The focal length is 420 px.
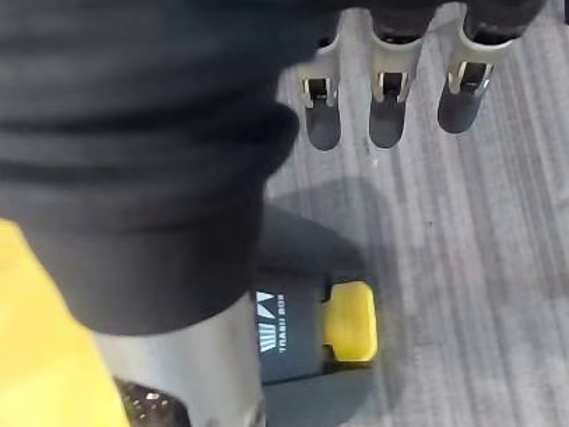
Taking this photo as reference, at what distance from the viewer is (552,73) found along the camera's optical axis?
23.07 inches

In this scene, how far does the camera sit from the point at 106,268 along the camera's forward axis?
0.065 meters

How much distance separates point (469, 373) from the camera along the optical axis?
0.541m

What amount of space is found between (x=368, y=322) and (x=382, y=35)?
0.496m

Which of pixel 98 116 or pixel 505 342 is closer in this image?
pixel 98 116

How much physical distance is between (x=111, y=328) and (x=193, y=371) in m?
0.019

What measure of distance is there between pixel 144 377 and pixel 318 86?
3.91 inches

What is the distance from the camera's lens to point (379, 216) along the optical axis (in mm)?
676

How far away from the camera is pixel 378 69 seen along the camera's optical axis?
0.154m

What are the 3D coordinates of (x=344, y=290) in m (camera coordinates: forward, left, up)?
(0.590, -0.086, -0.111)

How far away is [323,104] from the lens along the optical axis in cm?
15.7

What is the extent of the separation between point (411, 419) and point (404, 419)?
10mm

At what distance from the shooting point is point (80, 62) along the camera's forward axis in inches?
1.83

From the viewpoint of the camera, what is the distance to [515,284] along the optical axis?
21.18 inches

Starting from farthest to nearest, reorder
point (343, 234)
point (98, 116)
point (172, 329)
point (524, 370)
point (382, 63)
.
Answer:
point (343, 234), point (524, 370), point (382, 63), point (172, 329), point (98, 116)

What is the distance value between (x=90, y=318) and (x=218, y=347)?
2.4 cm

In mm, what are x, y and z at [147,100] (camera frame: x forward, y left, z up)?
(50, 15, 13)

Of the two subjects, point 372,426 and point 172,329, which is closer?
point 172,329

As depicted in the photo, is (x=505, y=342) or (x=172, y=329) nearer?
(x=172, y=329)

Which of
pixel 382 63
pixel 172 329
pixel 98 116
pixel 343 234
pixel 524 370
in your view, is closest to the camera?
pixel 98 116

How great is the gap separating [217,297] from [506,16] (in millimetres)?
82

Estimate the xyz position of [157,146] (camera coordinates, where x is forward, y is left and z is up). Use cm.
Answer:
(5.4, 1.6, 0.8)

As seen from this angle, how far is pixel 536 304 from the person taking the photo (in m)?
0.520
